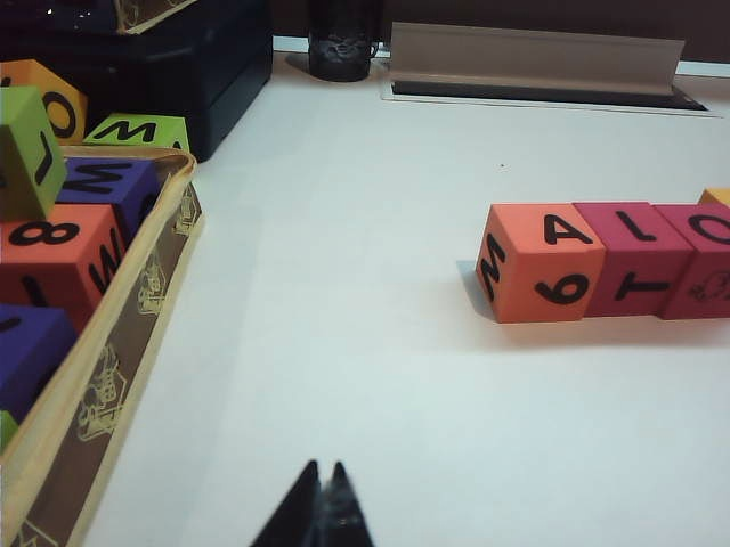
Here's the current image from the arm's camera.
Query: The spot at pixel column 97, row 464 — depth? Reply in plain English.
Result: The camera is 0.210 metres from the spot at pixel column 97, row 464.
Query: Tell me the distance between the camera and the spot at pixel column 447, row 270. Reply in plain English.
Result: Depth: 0.341 metres.
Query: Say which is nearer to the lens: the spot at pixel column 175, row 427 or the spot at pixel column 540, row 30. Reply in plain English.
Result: Going with the spot at pixel column 175, row 427.
